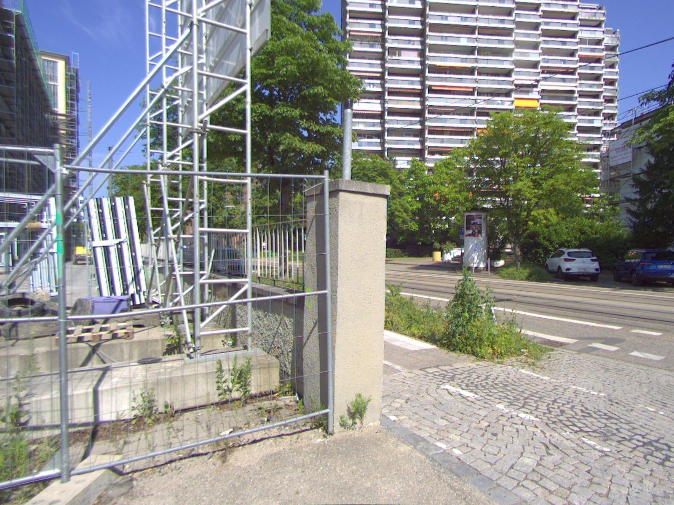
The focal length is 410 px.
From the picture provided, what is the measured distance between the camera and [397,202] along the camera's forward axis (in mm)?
42395

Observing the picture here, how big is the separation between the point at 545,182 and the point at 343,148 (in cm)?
2261

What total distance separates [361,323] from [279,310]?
14.0ft

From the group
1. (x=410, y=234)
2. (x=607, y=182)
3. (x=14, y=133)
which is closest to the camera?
(x=607, y=182)

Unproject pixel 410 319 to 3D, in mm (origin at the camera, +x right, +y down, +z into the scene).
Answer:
(1479, 1284, 8241)

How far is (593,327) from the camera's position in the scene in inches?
324

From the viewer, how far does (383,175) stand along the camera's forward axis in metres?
40.2

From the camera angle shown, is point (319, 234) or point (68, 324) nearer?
point (319, 234)

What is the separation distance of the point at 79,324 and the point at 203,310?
1.51 metres

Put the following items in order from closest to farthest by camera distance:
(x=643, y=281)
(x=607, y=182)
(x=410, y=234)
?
(x=643, y=281)
(x=607, y=182)
(x=410, y=234)

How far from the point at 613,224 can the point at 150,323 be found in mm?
30373

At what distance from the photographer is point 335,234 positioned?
3.26 m

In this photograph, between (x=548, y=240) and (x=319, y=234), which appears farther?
(x=548, y=240)

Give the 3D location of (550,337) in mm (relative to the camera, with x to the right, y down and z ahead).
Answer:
(4114, 1572, 7740)

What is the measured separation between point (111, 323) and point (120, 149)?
304 cm

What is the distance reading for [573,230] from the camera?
2892 centimetres

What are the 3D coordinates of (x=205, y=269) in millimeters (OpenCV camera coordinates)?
(-2278, 279, 7347)

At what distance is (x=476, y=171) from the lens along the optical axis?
27036 mm

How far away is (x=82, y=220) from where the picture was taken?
9.30m

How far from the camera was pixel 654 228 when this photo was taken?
21.9 meters

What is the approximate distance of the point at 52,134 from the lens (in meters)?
63.6

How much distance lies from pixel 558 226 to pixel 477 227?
293 inches

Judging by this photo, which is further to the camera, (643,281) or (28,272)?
(643,281)
